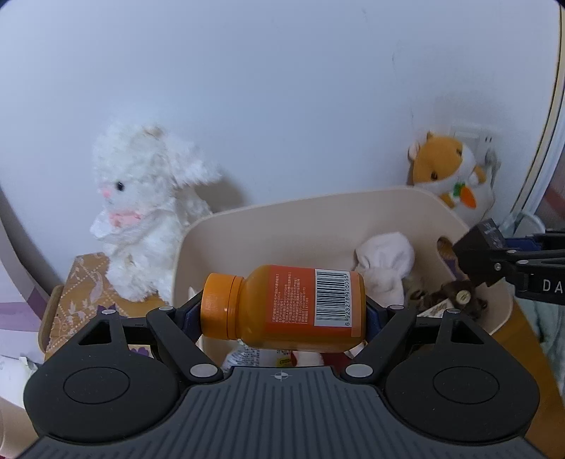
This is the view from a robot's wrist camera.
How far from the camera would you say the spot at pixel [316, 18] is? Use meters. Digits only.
0.228
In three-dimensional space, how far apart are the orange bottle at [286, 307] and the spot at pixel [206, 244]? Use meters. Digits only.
0.185
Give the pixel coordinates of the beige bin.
[247, 226]
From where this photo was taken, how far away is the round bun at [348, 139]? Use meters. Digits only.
Not in view.
